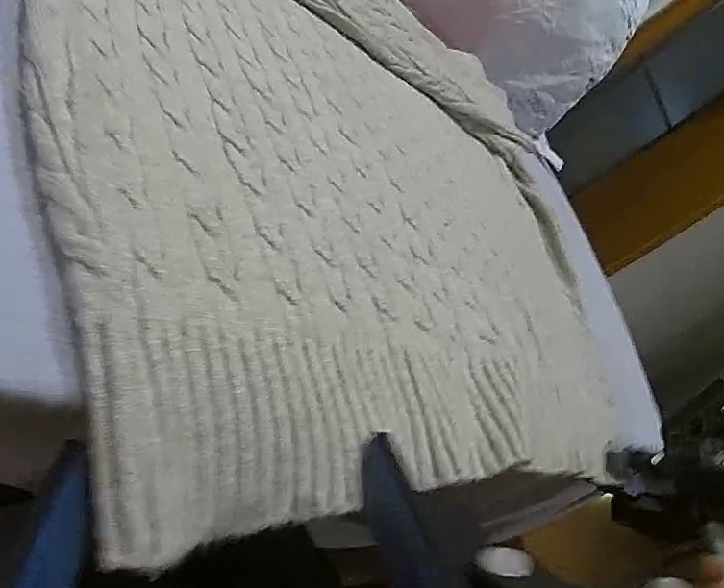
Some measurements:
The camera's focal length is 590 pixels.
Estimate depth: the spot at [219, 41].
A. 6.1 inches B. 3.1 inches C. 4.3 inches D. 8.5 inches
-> D
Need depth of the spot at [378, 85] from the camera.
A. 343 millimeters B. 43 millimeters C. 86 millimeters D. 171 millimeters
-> A
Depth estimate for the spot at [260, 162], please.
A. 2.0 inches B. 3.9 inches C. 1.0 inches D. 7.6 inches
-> D
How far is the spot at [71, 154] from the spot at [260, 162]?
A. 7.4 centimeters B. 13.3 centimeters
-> A
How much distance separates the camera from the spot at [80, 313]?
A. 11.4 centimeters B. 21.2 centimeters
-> A
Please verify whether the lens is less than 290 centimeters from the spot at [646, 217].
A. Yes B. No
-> A
